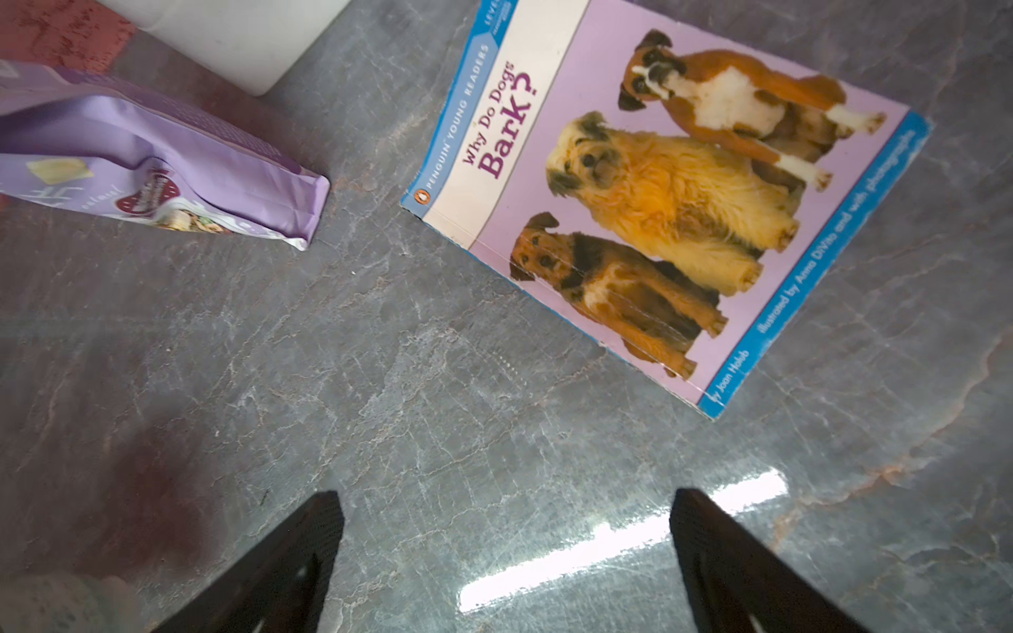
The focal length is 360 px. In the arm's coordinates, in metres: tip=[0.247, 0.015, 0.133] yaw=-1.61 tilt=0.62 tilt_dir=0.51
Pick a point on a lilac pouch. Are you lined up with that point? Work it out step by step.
Lilac pouch: at (111, 150)
Where the gripper would land if lowered straight down: (575, 414)
Error right in the picture ≈ -0.211 m
Error up in the picture ≈ 0.127 m
Picture right, in the arm's axes = (cos(yaw), sin(yaw)) = (cos(-1.61), sin(-1.61)) = (-0.039, -0.999)
Picture up, in the arm's axes = (-sin(yaw), cos(yaw)) = (0.999, -0.039)
Move = error right · picture right + error up · picture up = -0.211 · (-0.039, -0.999) + 0.127 · (0.999, -0.039) = (0.135, 0.206) m
Target = tip + move = (0.247, 0.015) + (0.135, 0.206) = (0.382, 0.221) m
Distance to move = √(0.135² + 0.206²) = 0.246 m
Lined up (within 0.02 m)? 0.246 ≥ 0.02, so no
